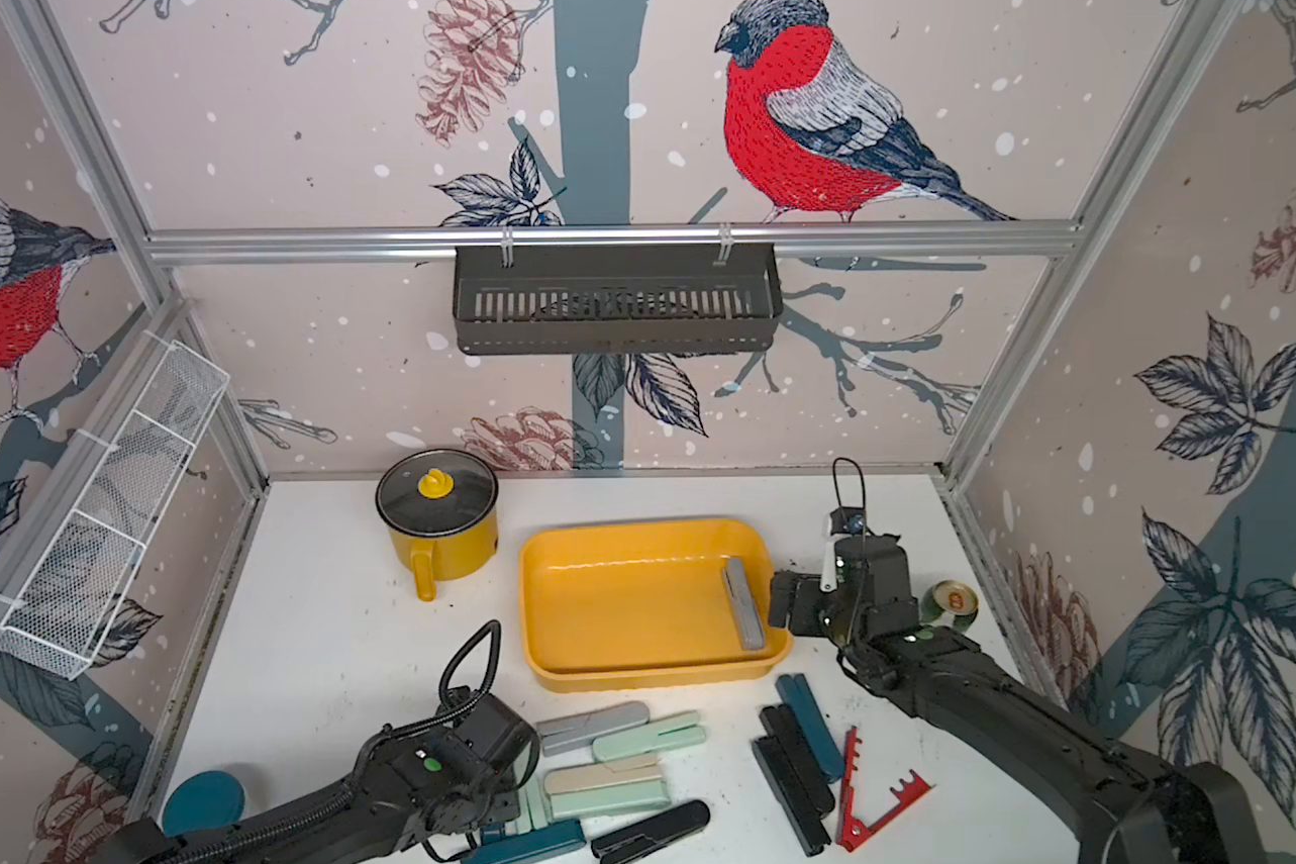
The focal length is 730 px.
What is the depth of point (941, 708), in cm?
60.2
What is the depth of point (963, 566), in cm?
111.8
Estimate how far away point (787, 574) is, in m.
0.83
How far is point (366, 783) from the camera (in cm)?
58.5
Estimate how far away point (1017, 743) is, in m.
0.53
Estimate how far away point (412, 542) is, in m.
1.01
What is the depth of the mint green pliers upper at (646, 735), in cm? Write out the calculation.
Actual span ≈ 14.8 cm
Opposite edges: (589, 747), (704, 723)
Span in pixels = √((704 − 589)² + (747 − 723)²) = 117 px
Distance = focal length × actual span ÷ span in pixels = 730 × 14.8 ÷ 117 = 92.3 cm
